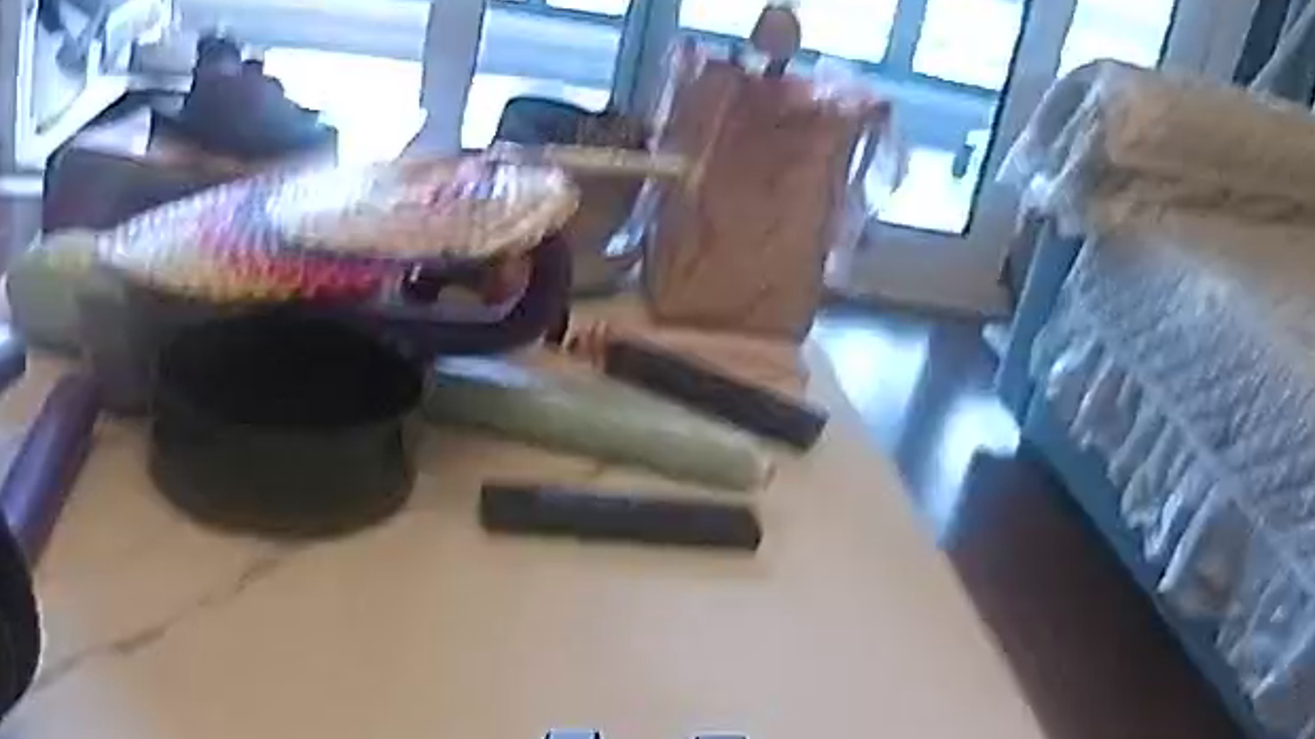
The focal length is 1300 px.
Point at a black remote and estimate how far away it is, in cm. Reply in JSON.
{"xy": [623, 513], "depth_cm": 68.2}
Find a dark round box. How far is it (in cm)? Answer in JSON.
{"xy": [284, 424], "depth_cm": 61.8}
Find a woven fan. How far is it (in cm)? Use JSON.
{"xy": [348, 223], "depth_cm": 65.5}
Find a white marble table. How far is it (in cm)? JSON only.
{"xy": [295, 668], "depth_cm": 53.4}
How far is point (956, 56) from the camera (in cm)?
337.9
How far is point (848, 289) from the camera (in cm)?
239.6
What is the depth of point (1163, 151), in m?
1.621
